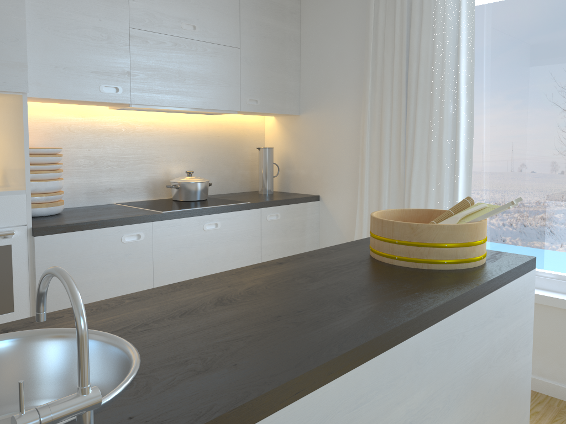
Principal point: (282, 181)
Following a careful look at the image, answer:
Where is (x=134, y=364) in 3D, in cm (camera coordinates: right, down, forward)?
(-25, 31, 82)

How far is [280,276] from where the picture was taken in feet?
4.58

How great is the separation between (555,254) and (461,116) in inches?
35.3

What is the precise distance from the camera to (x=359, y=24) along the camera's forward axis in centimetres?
331

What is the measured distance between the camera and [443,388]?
1.18m

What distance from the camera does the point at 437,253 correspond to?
1469mm

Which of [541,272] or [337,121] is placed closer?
[541,272]

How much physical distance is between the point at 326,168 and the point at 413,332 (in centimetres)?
254

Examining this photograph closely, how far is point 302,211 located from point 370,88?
3.19 feet

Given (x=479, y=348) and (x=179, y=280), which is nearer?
(x=479, y=348)

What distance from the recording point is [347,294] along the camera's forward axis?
1.23m

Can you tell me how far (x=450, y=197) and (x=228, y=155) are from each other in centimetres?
168

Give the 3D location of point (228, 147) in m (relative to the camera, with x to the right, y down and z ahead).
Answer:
(-0.42, -0.26, 3.74)

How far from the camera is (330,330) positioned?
3.24 feet

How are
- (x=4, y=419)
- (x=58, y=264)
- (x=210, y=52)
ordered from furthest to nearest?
(x=210, y=52), (x=58, y=264), (x=4, y=419)

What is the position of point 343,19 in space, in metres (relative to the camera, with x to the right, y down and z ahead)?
(0.42, -1.13, 3.40)

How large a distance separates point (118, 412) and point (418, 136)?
254 centimetres

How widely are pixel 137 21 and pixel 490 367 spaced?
240cm

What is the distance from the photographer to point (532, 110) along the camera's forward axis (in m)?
2.67

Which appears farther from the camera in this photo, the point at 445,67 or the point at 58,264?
the point at 445,67

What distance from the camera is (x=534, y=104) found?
266 centimetres

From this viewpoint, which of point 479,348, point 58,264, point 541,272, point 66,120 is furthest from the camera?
point 66,120

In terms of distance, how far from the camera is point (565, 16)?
8.32 ft
